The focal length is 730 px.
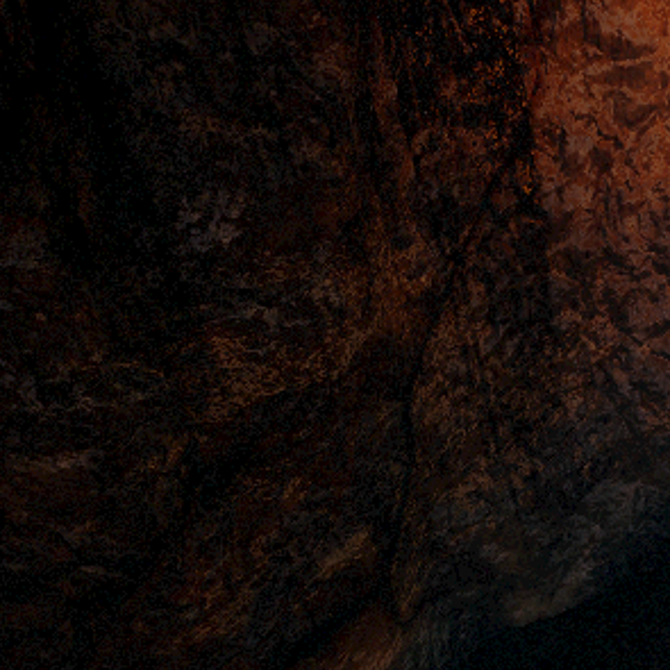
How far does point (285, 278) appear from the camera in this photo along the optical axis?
2.37 meters

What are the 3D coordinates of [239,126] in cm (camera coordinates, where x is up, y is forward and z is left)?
(57, 220, 25)

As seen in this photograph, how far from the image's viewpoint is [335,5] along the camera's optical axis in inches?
86.9

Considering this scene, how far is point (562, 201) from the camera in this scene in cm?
353

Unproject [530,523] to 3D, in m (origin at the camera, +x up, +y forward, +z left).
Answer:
(-1.08, 3.97, -1.13)

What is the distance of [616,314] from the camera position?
4.03 m

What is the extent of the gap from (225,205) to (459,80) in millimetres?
1338

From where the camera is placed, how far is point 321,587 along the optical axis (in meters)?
2.86

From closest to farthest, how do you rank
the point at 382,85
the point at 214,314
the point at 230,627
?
the point at 214,314, the point at 230,627, the point at 382,85

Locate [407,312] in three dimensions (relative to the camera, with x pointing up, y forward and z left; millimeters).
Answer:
(85, 3006, -309)

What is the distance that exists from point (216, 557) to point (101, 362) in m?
0.81

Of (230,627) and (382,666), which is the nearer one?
(230,627)

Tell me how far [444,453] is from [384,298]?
1.04 m

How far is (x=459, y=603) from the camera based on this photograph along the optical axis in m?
4.01

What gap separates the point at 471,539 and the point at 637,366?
4.72ft

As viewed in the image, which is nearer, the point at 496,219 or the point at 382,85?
the point at 382,85

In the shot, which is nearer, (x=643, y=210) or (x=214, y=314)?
(x=214, y=314)

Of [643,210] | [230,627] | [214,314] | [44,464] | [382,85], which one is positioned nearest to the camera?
[44,464]

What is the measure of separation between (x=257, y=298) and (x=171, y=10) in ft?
2.56

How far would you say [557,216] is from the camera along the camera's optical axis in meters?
3.53

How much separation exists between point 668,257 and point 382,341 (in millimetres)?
2223

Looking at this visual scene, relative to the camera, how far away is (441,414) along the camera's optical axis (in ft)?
11.0

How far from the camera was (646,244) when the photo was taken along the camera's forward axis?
4.00 meters
